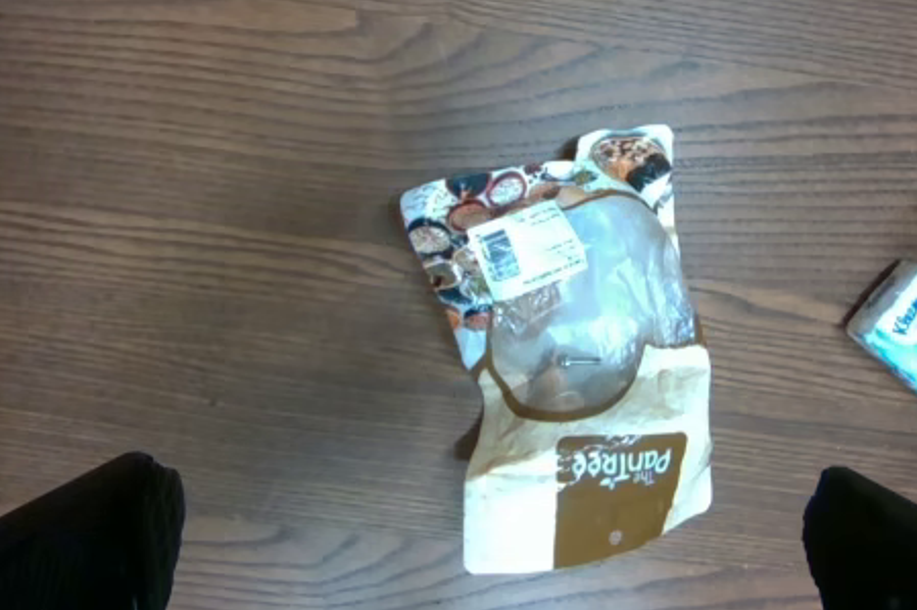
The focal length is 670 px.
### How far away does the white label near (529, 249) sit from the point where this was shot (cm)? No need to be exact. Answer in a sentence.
The camera is separated from the white label near (529, 249) by 32 cm.

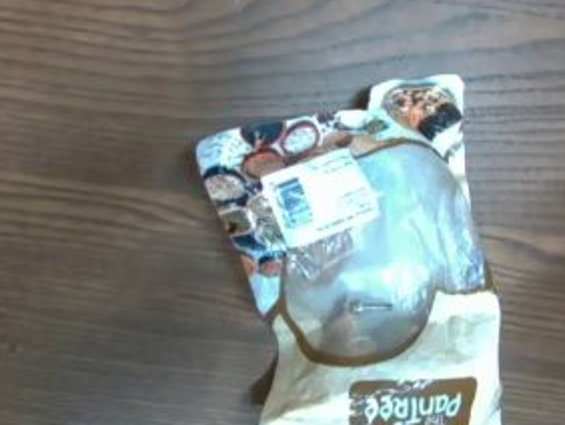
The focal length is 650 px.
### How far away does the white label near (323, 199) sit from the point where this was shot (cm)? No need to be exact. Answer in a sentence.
The camera is separated from the white label near (323, 199) by 32 cm.

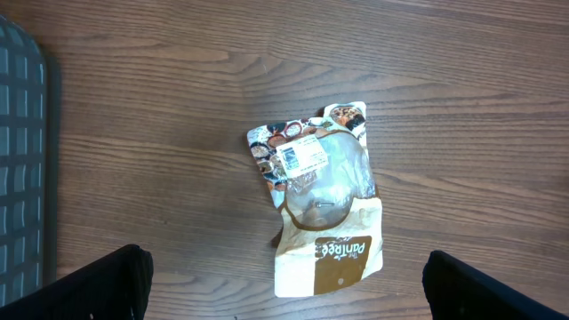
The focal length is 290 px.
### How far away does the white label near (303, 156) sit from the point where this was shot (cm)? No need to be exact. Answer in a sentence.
The camera is separated from the white label near (303, 156) by 32 cm.

